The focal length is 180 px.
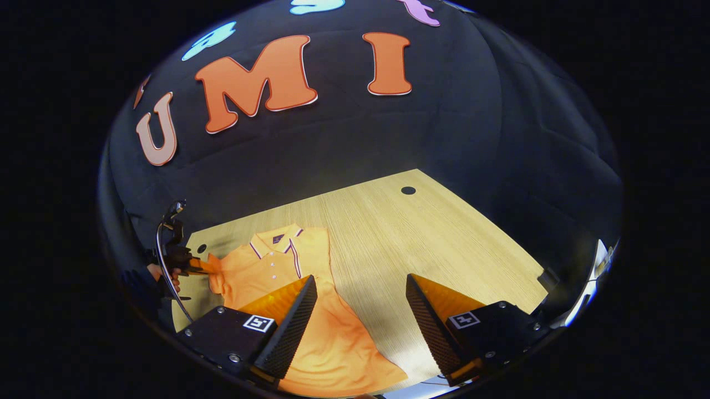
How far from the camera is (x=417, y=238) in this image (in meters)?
0.40

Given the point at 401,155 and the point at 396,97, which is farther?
the point at 401,155

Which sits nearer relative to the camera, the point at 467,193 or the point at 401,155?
the point at 401,155

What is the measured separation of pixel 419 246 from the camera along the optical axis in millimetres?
377

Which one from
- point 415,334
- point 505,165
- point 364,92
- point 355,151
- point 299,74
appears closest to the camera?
point 415,334

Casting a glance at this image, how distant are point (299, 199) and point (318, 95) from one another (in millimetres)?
417

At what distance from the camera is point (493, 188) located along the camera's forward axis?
0.72 metres

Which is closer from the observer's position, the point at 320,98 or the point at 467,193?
the point at 320,98

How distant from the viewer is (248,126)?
1.319 feet

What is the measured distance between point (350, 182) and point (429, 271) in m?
0.45

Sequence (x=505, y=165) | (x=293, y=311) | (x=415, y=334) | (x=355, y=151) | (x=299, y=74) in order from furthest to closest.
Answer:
(x=505, y=165)
(x=355, y=151)
(x=299, y=74)
(x=415, y=334)
(x=293, y=311)

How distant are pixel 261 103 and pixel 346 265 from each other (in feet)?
1.74

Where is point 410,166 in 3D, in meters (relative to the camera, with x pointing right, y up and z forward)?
(0.217, 0.172, 0.667)

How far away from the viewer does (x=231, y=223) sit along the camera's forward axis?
0.57 m

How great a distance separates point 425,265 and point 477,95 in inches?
28.02

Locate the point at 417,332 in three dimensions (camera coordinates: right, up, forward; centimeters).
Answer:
(10.5, -24.5, 21.1)

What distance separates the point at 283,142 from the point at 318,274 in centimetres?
42.4

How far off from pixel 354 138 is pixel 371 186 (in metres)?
0.21

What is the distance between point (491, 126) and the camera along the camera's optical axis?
547mm

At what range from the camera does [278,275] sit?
0.35m

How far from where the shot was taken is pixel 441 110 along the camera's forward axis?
497 mm

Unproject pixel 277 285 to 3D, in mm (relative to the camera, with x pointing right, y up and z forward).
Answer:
(-175, -204, 327)

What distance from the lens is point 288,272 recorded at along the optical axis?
35.8cm
